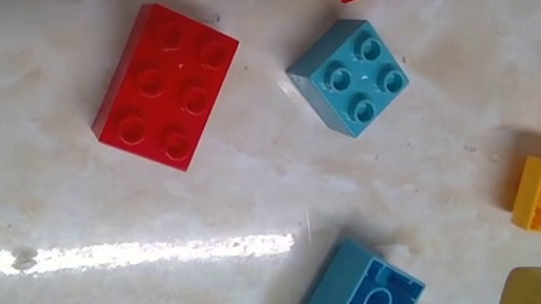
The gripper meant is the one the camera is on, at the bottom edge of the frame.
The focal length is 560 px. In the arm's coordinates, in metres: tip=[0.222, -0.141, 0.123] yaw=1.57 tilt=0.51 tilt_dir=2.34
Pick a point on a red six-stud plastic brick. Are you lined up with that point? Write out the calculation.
Red six-stud plastic brick: at (166, 86)
Going straight down, the gripper lands at: (102, 150)
Offset right in the image: about 0.017 m
Offset up in the image: about 0.024 m
Image right, in the arm's axes = (cos(yaw), sin(yaw)) = (cos(1.57), sin(1.57)) = (0.001, 1.000)
Image up, in the arm's axes = (-sin(yaw), cos(yaw)) = (-1.000, 0.001)
Move = offset right * image right + offset up * image up = 0.017 * (0.001, 1.000) + 0.024 * (-1.000, 0.001) = (-0.024, 0.017) m
Goal = tip + move = (0.222, -0.141) + (-0.024, 0.017) = (0.198, -0.124) m
Length of the move = sqrt((-0.024)^2 + 0.017^2) = 0.029 m
Lined up (within 0.02 m)? 0.029 >= 0.02, so no
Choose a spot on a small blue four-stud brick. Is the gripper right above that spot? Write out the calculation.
Small blue four-stud brick: at (349, 76)
Going straight down, the gripper lands at: (102, 150)
Offset right in the image: about 0.083 m
Offset up in the image: about 0.026 m
Image right, in the arm's axes = (cos(yaw), sin(yaw)) = (cos(1.57), sin(1.57)) = (0.001, 1.000)
Image up, in the arm's axes = (-sin(yaw), cos(yaw)) = (-1.000, 0.001)
Move = offset right * image right + offset up * image up = 0.083 * (0.001, 1.000) + 0.026 * (-1.000, 0.001) = (-0.026, 0.083) m
Goal = tip + move = (0.222, -0.141) + (-0.026, 0.083) = (0.196, -0.058) m
Length of the move = sqrt((-0.026)^2 + 0.083^2) = 0.087 m
Lined up (within 0.02 m)? 0.087 >= 0.02, so no
